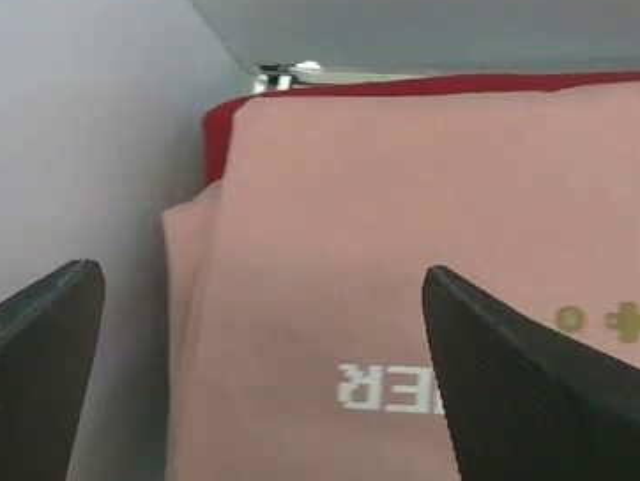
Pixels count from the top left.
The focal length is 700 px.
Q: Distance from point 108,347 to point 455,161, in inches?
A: around 5.4 inches
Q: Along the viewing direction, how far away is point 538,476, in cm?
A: around 9.1 centimetres
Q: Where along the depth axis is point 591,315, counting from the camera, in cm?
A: around 20.7 centimetres
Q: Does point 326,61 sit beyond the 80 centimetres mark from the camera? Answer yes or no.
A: no
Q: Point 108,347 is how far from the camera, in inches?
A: around 9.8 inches
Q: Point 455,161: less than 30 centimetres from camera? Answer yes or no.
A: yes
